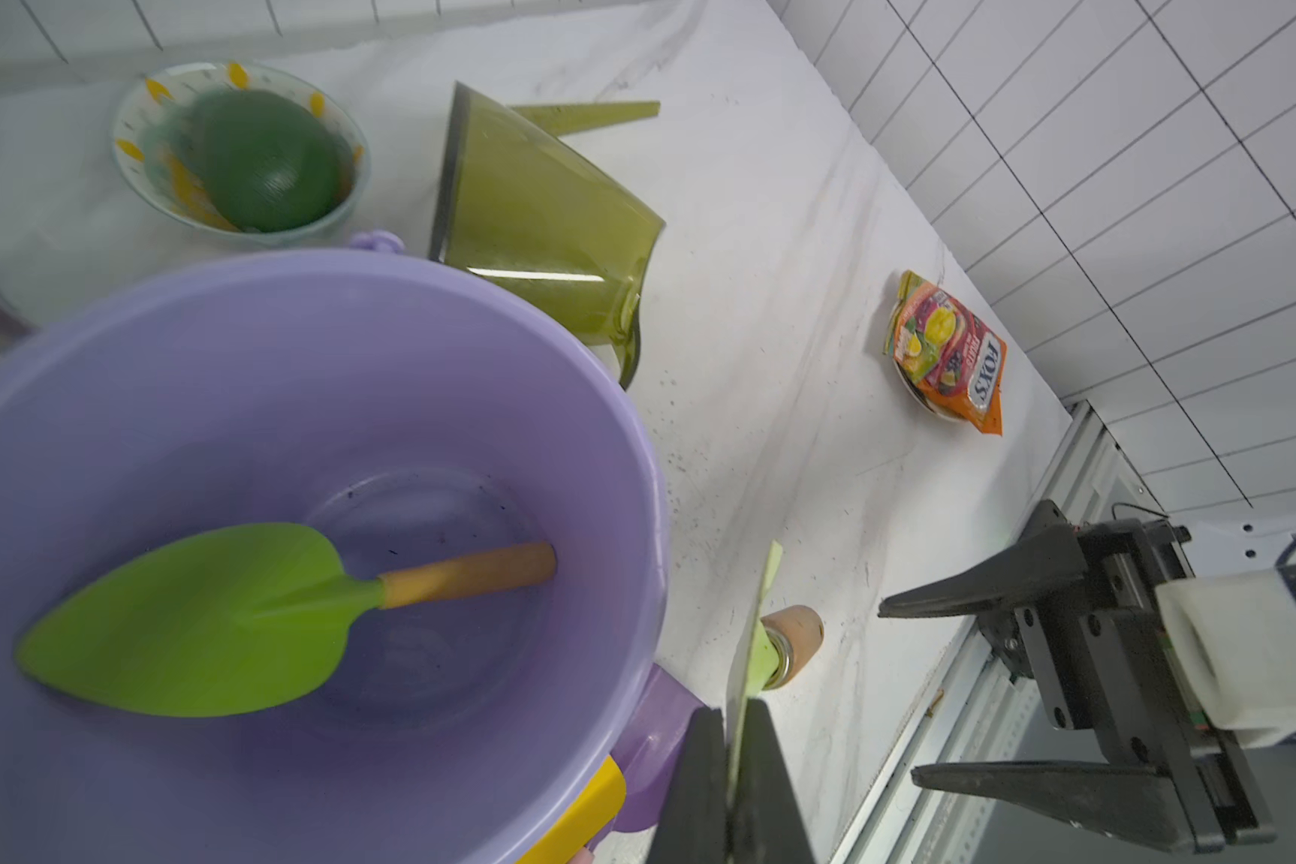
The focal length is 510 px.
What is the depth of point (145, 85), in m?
0.282
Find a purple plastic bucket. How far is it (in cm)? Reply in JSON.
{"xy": [357, 393], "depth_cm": 24.3}
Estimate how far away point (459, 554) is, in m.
0.321
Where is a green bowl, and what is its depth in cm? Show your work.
Position in the image: (147, 130)
Edges: (210, 232), (270, 68)
Size in pixels = √((270 − 210)² + (232 − 68)²) = 175 px
Actual size ≈ 10.3 cm
Distance = focal length × actual size ÷ size in pixels = 510 × 10.3 ÷ 175 = 30.0 cm
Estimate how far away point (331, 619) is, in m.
0.226
